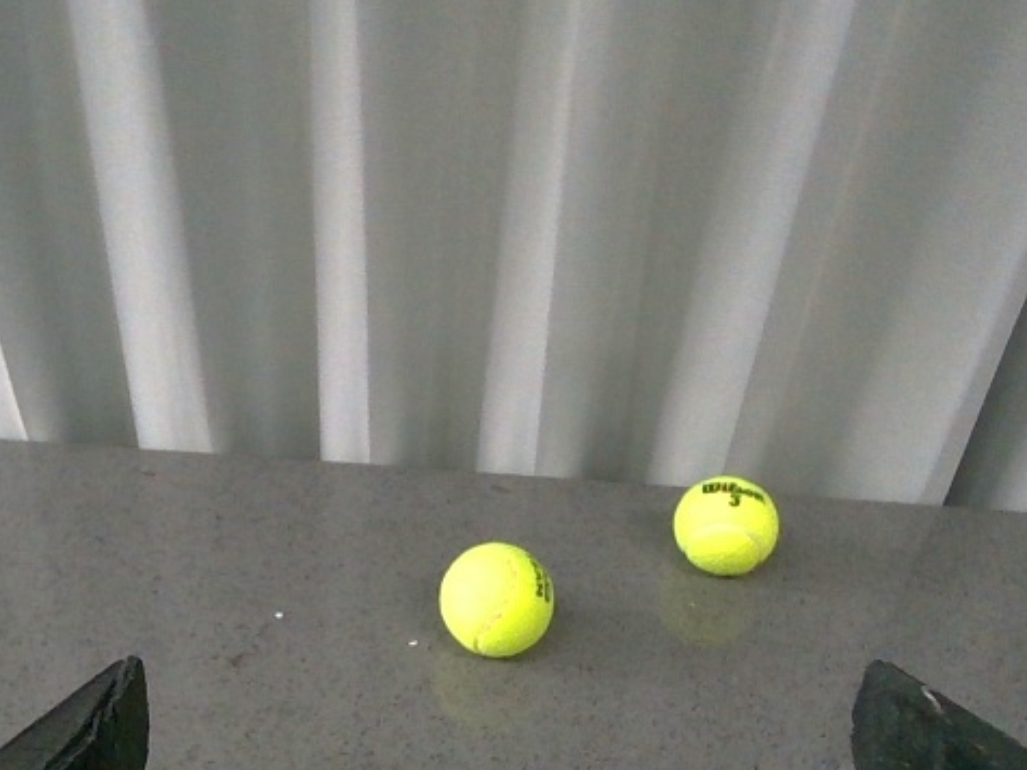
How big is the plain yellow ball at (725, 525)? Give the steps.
Physical span ≈ 7.0 cm
Opposite edges: (673, 525), (779, 525)
Span in pixels = 779 − 673 = 106 px
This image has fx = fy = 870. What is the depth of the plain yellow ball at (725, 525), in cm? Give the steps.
Depth = focal length × physical span / span in pixels = 870 × 7.0 / 106 = 57.5 cm
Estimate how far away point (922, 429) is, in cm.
68.0
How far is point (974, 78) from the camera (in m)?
0.557
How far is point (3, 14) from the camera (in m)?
0.572
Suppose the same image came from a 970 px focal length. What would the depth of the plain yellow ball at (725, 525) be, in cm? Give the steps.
Depth = focal length × physical span / span in pixels = 970 × 7.0 / 106 = 64.1 cm
